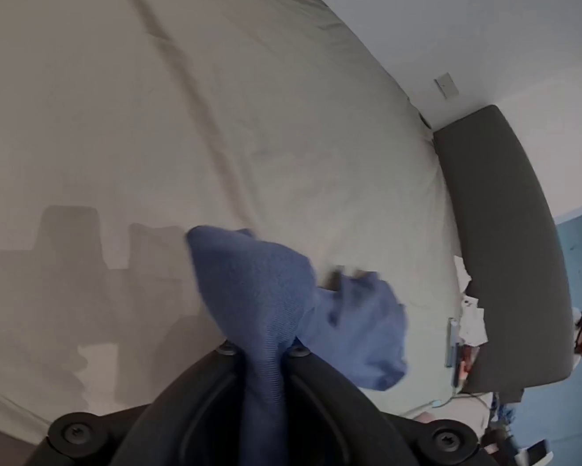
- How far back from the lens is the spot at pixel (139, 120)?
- Approx. 8.2 inches.
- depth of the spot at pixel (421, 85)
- Approx. 46.3 inches.
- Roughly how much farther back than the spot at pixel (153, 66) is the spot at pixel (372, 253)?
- Approx. 8.4 inches.
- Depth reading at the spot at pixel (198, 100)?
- Approx. 10.3 inches.
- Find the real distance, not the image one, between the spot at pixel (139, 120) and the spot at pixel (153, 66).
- Approx. 3.5 inches.
